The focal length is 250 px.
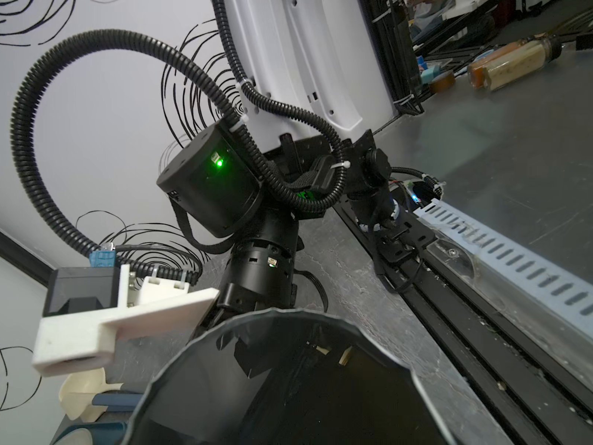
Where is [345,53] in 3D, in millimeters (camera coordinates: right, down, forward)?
(115, -373, 594)

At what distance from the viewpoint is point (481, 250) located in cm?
29.9

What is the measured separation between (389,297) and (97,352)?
11.64 inches

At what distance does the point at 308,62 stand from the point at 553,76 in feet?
1.59

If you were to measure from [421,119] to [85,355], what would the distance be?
68.8 centimetres

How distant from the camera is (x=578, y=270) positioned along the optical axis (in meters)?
0.24

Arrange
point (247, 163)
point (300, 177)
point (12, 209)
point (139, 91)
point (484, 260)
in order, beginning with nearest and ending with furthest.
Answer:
point (247, 163) < point (300, 177) < point (484, 260) < point (139, 91) < point (12, 209)

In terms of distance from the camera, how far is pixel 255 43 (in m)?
0.21

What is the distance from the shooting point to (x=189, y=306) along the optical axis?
14.5cm

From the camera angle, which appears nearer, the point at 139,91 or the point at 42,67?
the point at 42,67

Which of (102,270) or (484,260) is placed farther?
(484,260)

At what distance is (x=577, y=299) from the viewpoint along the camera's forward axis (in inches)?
8.79

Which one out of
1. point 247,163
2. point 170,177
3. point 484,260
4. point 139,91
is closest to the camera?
point 170,177

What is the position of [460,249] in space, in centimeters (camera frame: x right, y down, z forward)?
(20.2, 3.2, 31.2)

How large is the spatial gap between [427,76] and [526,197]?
0.54 metres

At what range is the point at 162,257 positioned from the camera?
71.2cm

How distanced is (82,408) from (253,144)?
0.56 metres

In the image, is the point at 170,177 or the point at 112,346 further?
the point at 170,177

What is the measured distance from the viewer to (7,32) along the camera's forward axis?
0.45m

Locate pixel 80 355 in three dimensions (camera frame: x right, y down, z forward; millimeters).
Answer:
(-104, 60, 115)

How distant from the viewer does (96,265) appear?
5.56 inches

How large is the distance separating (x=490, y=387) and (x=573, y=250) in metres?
0.15

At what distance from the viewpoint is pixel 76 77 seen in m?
0.50
